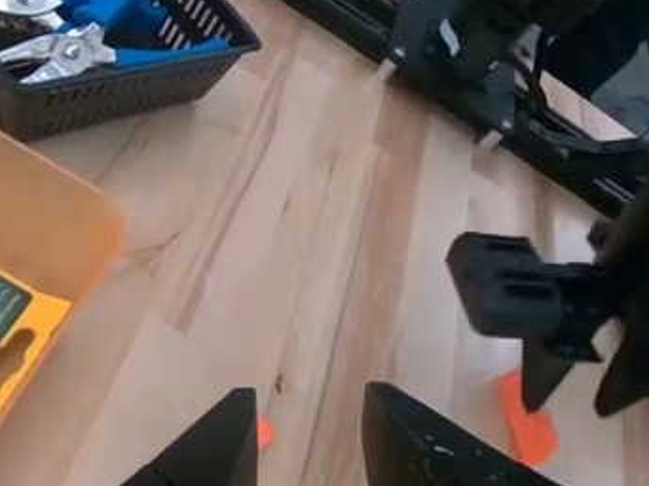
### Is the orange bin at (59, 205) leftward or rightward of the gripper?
left

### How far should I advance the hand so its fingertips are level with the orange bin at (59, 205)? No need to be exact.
15 centimetres

